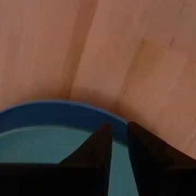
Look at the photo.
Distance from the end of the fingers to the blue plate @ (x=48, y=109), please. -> 0.085 m
